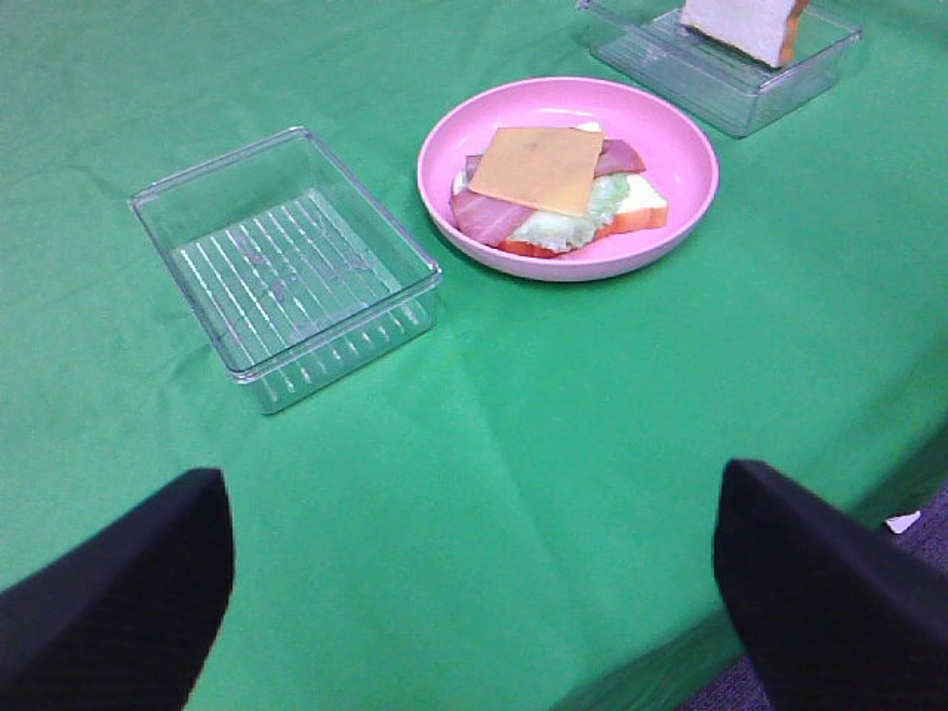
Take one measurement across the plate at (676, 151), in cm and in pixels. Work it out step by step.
Real span ≈ 20.7 cm
Opposite edges: (418, 179), (717, 179)
Span in pixels = 717 − 418 = 299 px
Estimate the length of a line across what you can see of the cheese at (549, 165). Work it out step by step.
Real span ≈ 7.9 cm
Opposite edges: (487, 149), (592, 177)
Span in pixels = √((592 − 487)² + (177 − 149)²) = 109 px
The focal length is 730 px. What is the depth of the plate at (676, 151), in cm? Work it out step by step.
Depth = focal length × real span ÷ span in pixels = 730 × 20.7 ÷ 299 = 50.5 cm
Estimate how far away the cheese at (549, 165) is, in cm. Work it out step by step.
Depth = focal length × real span ÷ span in pixels = 730 × 7.9 ÷ 109 = 52.9 cm
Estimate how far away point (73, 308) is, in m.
0.492
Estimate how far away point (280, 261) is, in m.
0.511
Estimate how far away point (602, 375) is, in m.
0.436
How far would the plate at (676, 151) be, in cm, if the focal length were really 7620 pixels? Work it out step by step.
Depth = focal length × real span ÷ span in pixels = 7620 × 20.7 ÷ 299 = 527.5 cm
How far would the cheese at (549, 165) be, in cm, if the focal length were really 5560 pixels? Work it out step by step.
Depth = focal length × real span ÷ span in pixels = 5560 × 7.9 ÷ 109 = 403.0 cm
